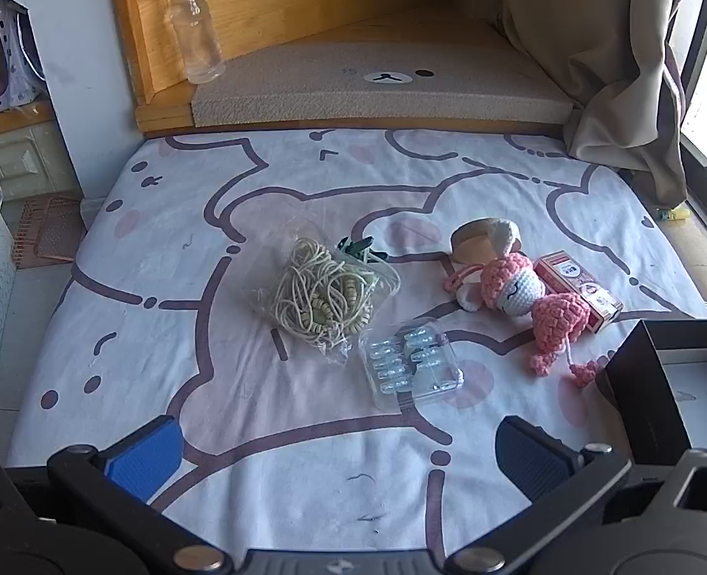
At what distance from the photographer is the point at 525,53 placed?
73.1 centimetres

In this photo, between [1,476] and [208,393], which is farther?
[208,393]

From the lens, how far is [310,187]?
531 mm

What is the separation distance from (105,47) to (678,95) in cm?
77.5

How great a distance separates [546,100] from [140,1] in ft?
1.871

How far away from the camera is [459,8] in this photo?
36.86 inches

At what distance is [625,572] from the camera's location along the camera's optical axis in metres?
0.051

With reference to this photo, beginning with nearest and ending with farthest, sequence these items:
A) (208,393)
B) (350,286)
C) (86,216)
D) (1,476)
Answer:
(1,476)
(208,393)
(350,286)
(86,216)

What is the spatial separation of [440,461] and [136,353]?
0.858 feet

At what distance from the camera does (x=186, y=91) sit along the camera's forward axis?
59.0 cm

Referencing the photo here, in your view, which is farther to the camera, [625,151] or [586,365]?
[625,151]

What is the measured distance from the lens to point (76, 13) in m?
0.460

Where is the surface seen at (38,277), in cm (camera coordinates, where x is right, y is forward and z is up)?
(-51.2, 65.3, 2.1)

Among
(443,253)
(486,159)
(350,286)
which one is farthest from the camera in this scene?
(486,159)

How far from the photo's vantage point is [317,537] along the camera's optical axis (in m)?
0.281

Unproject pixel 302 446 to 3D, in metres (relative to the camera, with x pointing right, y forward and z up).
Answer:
(-0.036, 0.324, -0.113)

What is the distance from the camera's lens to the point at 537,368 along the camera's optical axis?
1.184 feet

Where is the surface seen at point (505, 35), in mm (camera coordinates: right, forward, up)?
(300, 806, 495)

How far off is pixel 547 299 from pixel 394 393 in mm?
150

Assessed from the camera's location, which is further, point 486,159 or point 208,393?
point 486,159

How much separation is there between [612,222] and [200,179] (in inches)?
19.95

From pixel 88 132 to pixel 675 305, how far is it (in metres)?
0.796

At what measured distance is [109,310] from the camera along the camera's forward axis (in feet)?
1.324
